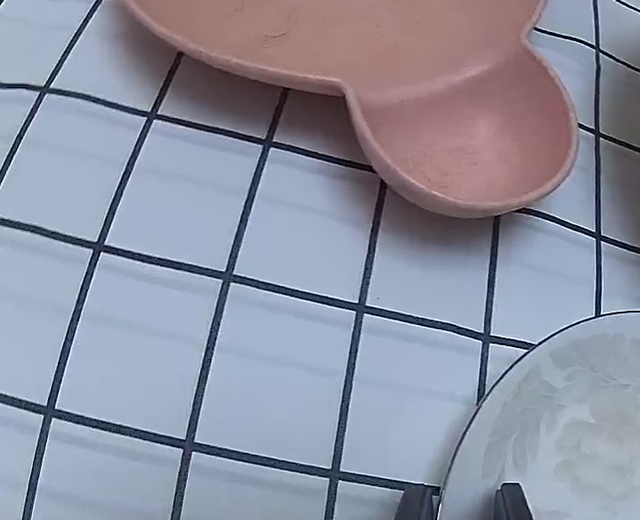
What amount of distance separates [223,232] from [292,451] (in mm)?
63

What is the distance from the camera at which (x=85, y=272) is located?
0.572ft

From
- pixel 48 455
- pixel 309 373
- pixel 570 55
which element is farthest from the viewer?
pixel 570 55

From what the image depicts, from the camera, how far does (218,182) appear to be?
0.635ft

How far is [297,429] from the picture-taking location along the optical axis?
0.17 m

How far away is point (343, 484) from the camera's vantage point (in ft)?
0.53

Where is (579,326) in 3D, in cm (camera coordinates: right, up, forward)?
(7.2, -1.8, 17.6)

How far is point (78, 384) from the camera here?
0.530ft

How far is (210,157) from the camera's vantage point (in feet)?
0.65

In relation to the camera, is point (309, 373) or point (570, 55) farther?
point (570, 55)

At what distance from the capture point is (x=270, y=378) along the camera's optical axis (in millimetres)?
171

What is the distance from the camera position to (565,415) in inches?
6.80

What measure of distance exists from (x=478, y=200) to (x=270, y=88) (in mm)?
79

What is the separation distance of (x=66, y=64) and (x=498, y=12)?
0.485 ft

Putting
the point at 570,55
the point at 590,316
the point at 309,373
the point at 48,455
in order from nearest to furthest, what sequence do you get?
the point at 48,455 < the point at 309,373 < the point at 590,316 < the point at 570,55

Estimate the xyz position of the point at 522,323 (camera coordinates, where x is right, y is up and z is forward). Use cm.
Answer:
(6.0, -1.9, 19.1)

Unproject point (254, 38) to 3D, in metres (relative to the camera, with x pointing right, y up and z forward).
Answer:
(-0.024, 0.073, 0.214)

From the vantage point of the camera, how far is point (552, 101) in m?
0.19

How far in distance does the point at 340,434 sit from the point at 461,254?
0.07m

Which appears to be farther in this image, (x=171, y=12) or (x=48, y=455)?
(x=171, y=12)

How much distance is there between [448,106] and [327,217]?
0.173ft

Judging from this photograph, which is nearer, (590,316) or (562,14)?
(590,316)

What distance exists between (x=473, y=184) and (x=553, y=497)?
0.297 feet
